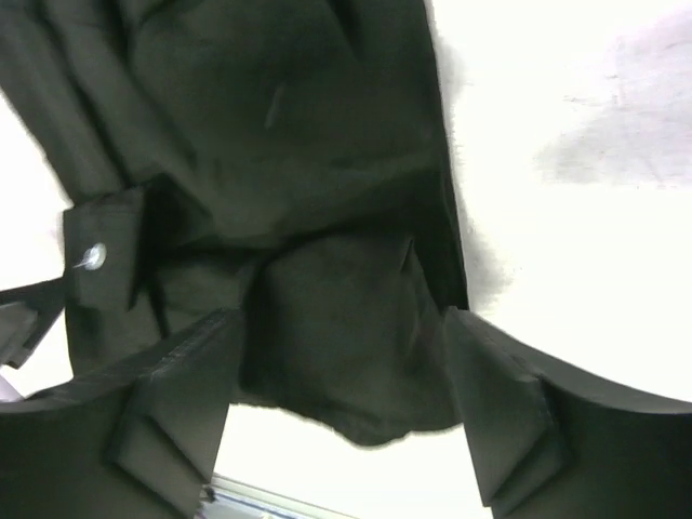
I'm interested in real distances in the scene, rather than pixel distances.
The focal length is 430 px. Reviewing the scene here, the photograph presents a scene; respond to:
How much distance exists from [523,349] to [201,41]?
0.17m

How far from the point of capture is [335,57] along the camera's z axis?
159mm

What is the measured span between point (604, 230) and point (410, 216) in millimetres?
79

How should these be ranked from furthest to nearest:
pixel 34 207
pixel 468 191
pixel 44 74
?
pixel 34 207 → pixel 44 74 → pixel 468 191

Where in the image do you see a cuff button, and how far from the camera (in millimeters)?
[93,256], 236 millimeters

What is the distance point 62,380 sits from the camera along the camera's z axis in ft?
1.80

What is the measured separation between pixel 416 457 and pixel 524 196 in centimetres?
24.1

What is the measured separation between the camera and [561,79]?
0.14 m

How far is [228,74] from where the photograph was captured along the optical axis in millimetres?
176

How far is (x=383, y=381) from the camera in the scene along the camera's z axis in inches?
6.66

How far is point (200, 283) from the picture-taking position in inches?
8.62

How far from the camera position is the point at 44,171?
0.942ft

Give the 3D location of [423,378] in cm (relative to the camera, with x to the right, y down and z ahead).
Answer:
(3.1, 4.8, 17.3)

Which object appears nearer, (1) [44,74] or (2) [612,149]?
(2) [612,149]

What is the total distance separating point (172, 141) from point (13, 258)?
11.52 inches

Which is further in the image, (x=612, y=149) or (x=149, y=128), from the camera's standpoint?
(x=149, y=128)

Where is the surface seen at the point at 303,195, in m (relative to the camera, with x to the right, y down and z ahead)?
(-0.019, -0.030, 0.190)

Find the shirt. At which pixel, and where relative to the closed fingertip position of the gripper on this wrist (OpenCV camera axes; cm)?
(335, 314), offset (-0.1, 0.3, 2.9)

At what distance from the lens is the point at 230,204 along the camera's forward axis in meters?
0.20
